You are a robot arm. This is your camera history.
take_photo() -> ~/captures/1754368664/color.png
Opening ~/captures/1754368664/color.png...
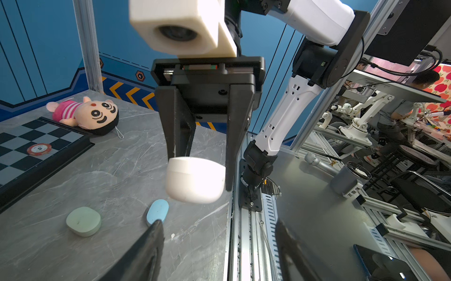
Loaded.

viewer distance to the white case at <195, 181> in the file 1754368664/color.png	3.8 inches
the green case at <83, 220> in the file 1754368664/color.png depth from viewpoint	12.1 inches
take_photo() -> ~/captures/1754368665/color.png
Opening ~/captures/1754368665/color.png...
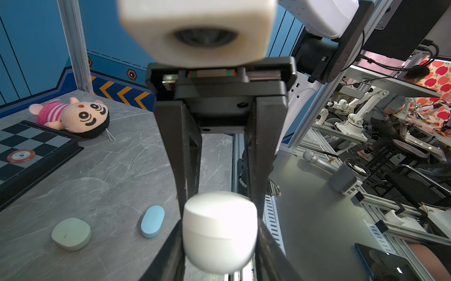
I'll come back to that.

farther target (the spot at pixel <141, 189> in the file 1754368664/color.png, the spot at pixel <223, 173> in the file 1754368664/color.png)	The spot at pixel <141, 189> in the file 1754368664/color.png
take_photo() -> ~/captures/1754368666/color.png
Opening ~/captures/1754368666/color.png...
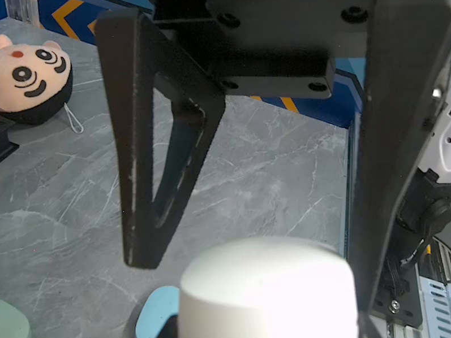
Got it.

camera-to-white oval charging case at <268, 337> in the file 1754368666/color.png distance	2.9 inches
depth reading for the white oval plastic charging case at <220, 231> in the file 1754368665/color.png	2.8 inches
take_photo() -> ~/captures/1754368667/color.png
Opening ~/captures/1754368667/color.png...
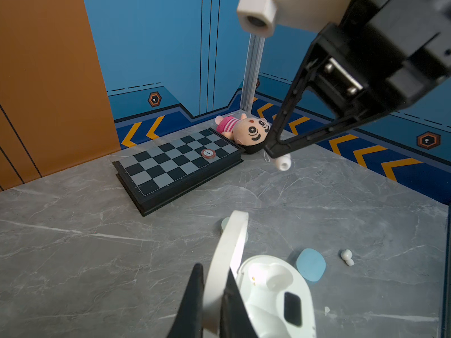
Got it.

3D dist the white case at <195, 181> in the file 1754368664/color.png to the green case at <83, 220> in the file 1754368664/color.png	13.8 inches
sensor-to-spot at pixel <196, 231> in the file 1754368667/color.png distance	14.9 inches
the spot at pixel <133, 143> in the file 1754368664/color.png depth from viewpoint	21.2 inches
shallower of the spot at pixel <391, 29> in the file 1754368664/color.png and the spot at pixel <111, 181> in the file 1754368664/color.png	The spot at pixel <111, 181> in the file 1754368664/color.png
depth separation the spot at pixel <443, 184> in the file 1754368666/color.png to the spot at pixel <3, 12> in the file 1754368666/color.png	16.8 inches
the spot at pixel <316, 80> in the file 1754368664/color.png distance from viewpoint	13.5 inches
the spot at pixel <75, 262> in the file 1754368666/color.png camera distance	17.2 inches
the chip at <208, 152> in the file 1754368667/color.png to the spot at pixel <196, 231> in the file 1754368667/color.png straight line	8.3 inches
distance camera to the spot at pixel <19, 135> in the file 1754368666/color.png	21.8 inches
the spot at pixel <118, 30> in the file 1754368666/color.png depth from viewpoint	4.8 inches
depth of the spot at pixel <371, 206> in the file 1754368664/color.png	23.8 inches
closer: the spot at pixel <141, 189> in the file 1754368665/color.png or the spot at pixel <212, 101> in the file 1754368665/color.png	The spot at pixel <212, 101> in the file 1754368665/color.png
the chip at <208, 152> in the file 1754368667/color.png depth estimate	20.4 inches
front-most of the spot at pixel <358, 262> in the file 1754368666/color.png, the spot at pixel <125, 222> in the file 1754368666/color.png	The spot at pixel <358, 262> in the file 1754368666/color.png
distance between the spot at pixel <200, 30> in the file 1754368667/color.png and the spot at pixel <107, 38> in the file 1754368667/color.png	11.2 inches
